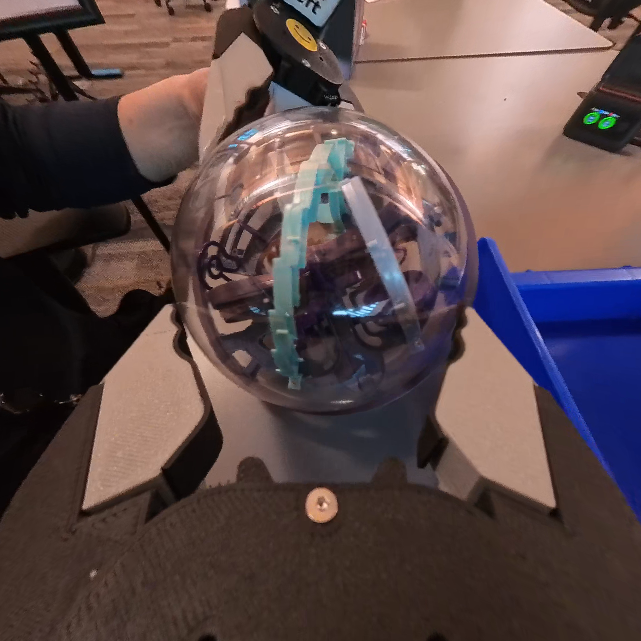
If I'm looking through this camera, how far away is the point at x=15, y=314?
approx. 25.1 centimetres
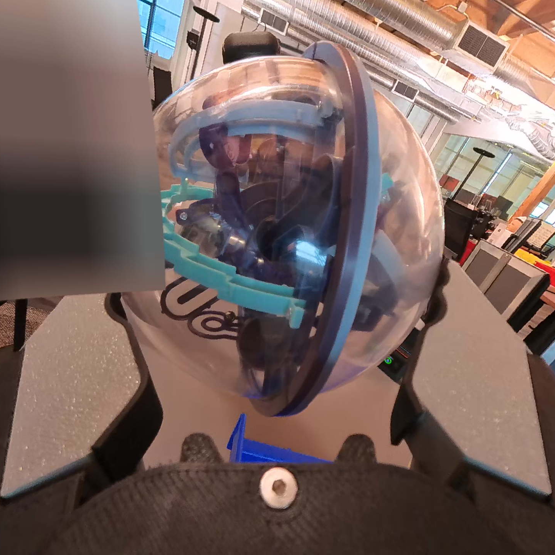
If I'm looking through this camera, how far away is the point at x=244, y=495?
approx. 4.9 centimetres
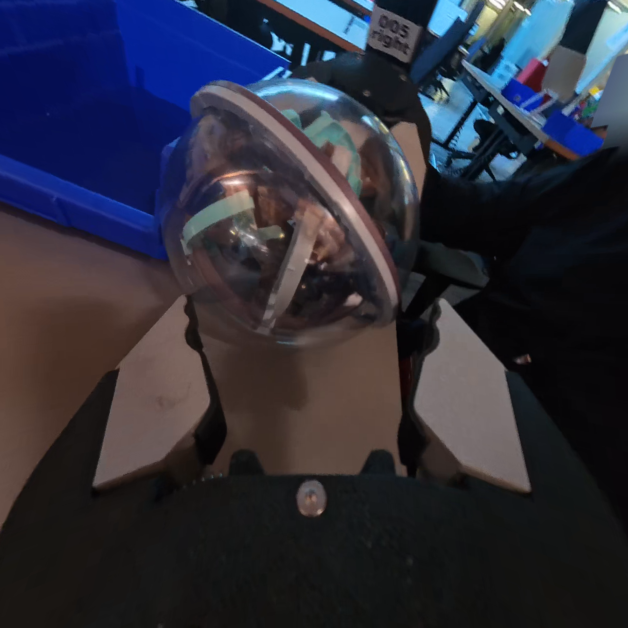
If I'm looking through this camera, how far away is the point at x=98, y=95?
approx. 31.5 centimetres
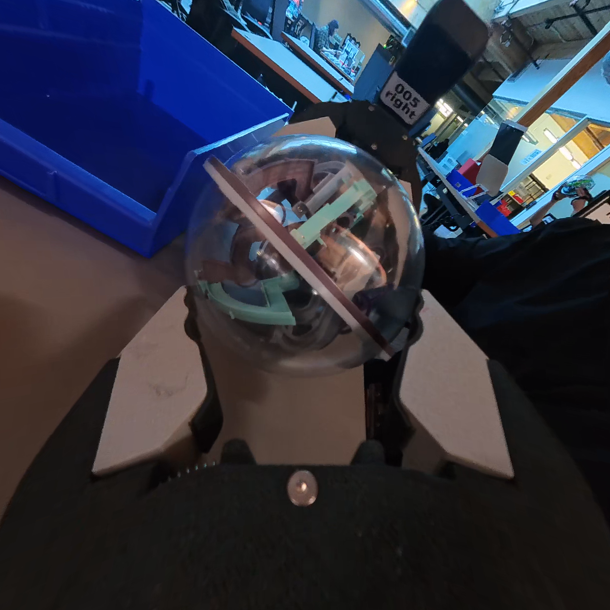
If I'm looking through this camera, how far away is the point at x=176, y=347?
approx. 8.8 centimetres
